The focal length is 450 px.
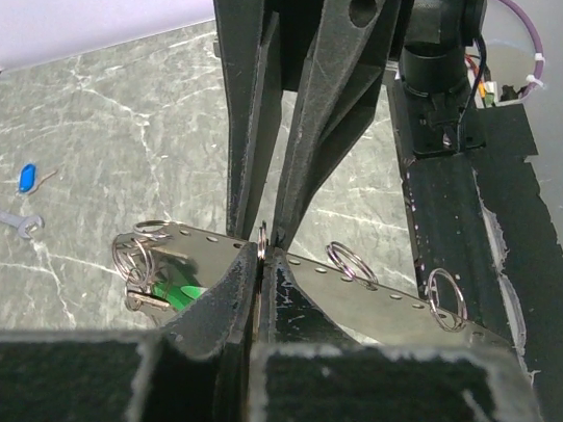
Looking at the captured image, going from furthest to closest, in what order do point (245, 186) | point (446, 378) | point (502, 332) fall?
point (502, 332) → point (245, 186) → point (446, 378)

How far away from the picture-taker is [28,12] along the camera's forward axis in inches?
29.36

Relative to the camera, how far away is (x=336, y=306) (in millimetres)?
157

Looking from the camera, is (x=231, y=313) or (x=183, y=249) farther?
(x=183, y=249)

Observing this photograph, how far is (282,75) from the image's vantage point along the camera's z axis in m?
0.172

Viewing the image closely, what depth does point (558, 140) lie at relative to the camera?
42.0cm

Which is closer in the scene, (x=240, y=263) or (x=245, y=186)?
(x=240, y=263)

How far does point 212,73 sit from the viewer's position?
0.622 metres

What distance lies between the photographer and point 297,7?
0.497 feet

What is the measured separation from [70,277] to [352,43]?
0.474 meters

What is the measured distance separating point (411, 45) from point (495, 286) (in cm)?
23.5

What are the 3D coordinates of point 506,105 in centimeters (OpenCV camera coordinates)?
(23.0, -10.9, 45.5)

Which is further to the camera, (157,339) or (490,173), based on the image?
(490,173)

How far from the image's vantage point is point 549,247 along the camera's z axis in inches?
14.69

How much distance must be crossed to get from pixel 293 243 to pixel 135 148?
27.2 cm

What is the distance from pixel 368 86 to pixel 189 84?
50.0 cm

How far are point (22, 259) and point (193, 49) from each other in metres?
0.371

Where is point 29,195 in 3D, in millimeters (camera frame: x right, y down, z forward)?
(-337, -20, 599)

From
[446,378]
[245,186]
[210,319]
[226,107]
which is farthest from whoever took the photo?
[226,107]

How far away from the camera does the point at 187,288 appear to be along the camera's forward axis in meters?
0.168

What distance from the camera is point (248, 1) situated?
0.438ft

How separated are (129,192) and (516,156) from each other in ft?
1.408

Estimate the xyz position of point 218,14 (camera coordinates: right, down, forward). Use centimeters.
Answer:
(-1.9, -6.0, 13.5)
